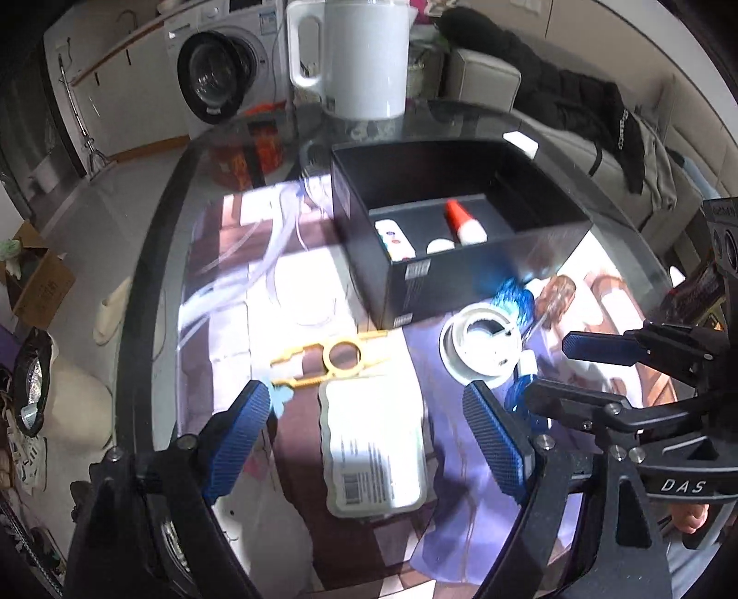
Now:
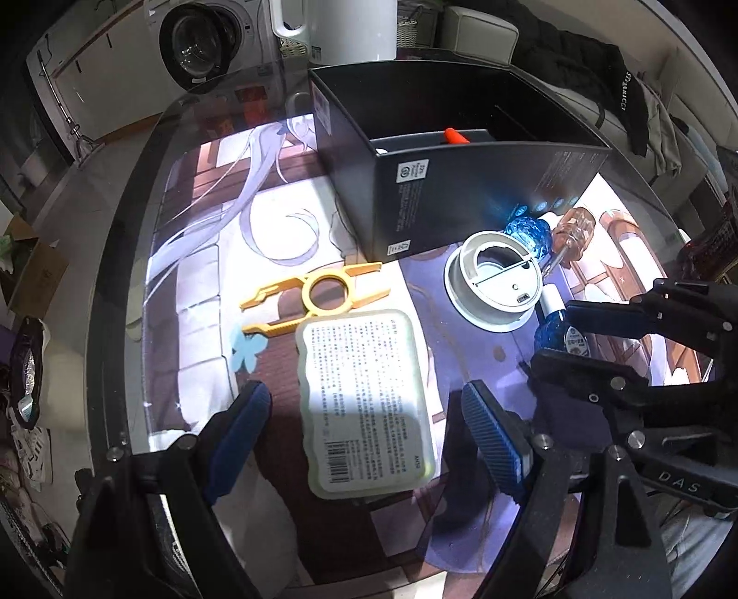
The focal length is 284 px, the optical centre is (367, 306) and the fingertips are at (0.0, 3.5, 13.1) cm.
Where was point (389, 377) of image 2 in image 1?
[393, 425]
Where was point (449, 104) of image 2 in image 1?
[451, 175]
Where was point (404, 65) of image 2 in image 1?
[412, 146]
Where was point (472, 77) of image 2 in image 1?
[473, 152]
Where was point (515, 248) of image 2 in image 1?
[499, 319]
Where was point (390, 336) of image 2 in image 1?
[394, 392]
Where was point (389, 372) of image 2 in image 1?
[393, 421]
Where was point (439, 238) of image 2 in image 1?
[437, 309]
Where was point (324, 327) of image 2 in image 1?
[342, 385]
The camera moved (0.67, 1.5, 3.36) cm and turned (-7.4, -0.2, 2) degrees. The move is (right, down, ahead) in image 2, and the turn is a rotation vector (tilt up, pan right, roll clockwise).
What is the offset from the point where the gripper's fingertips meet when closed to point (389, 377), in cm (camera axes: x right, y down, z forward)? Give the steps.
Same point in image 1: (393, 425)
Lens distortion: small
Without the rotation = (393, 425) rotated by (7.4, 0.2, -2) degrees = (396, 383)
Parallax in x = 396 − 389 = 7 px, too small to triangulate
Estimated depth ≈ 11.1 cm
Right of the camera = (x − centre x) × depth / focal length = (389 − 367) × 11.1 / 284 = 0.9 cm
Down from the camera = (y − centre y) × depth / focal length = (377 − 306) × 11.1 / 284 = 2.8 cm
From the fingertips = (right, down, depth) − fingertips = (0.9, 2.8, 11.1) − (0.0, 3.5, 13.1) = (0.9, -0.7, -2.0) cm
Would the fingertips close on that exact spot? maybe
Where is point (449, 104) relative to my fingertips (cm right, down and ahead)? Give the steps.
Same point in image 1: (451, 175)
Lens distortion: too large to triangulate
Estimated depth ≈ 18.2 cm
Right of the camera ≈ 6.7 cm
Down from the camera ≈ -16.5 cm
From the fingertips = (right, down, depth) − fingertips = (6.7, -16.5, 18.2) − (0.0, 3.5, 13.1) = (6.7, -20.0, 5.1) cm
Would the fingertips close on that exact spot? no
